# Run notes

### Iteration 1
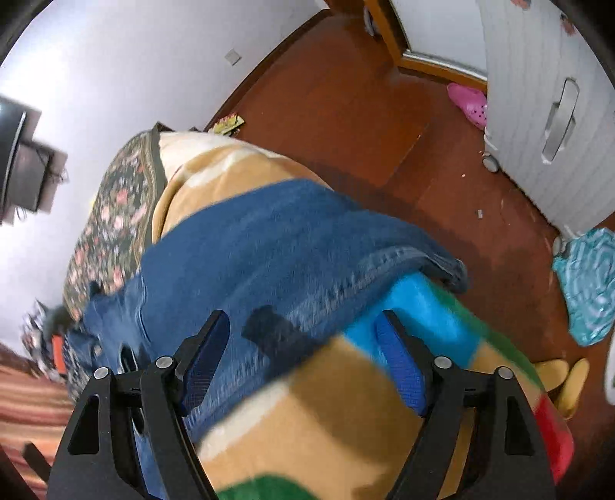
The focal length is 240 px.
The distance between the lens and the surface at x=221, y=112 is 130.2 cm.
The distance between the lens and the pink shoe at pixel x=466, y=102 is 48.1 cm.

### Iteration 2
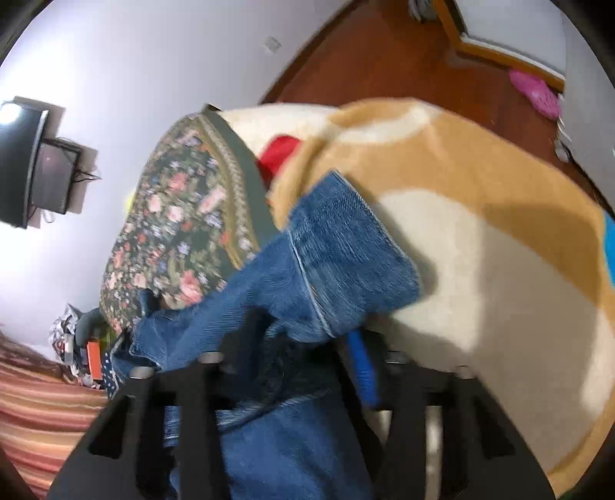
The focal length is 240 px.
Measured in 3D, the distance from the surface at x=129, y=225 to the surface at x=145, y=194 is 24.5 cm.
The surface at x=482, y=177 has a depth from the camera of 10.2 cm.
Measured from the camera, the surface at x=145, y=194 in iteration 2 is 46.8 cm away.

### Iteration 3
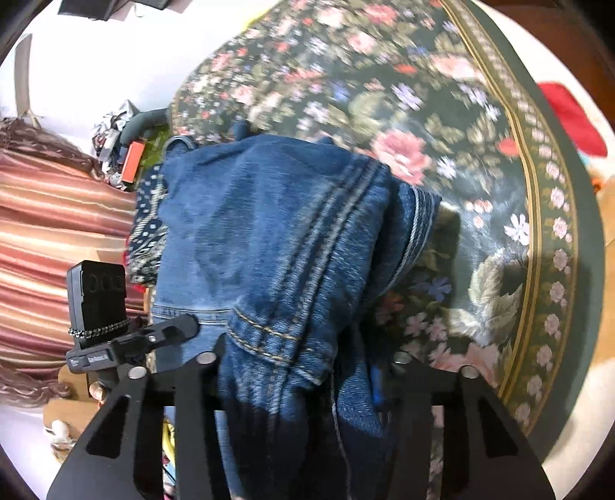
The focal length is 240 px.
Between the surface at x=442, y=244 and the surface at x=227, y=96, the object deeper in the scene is the surface at x=227, y=96.
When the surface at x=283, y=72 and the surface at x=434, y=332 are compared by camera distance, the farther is the surface at x=283, y=72.
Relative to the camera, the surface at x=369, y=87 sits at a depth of 15.6 cm.

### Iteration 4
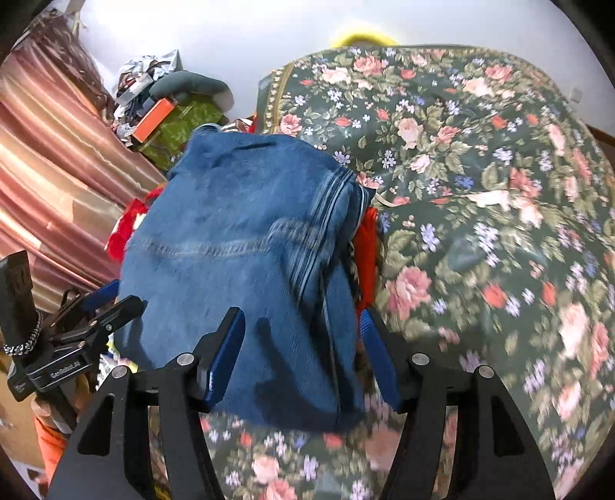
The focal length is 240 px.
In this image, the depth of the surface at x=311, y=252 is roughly 13.7 cm.
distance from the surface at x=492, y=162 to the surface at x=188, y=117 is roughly 148.4 cm
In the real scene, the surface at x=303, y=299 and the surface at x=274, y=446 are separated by 15.5 cm, point to point.
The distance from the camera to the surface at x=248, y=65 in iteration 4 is 101.9 cm.
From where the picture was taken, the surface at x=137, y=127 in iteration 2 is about 94.4 cm away.
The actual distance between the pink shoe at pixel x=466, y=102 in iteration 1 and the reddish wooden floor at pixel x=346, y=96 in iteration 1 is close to 50.4 cm.
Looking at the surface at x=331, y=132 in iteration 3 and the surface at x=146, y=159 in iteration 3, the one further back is the surface at x=146, y=159 in iteration 3.
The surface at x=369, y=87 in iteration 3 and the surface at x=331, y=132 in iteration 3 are 5.5 cm apart.
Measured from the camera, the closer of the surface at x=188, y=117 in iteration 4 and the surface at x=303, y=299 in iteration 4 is the surface at x=303, y=299 in iteration 4.
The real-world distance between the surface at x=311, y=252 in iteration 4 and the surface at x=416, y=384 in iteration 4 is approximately 9.3 cm.
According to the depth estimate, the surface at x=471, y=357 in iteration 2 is 7.9 cm from the camera.
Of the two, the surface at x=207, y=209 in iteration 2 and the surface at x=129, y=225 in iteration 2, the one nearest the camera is the surface at x=207, y=209 in iteration 2.
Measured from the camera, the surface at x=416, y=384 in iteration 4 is 6.0 cm away.
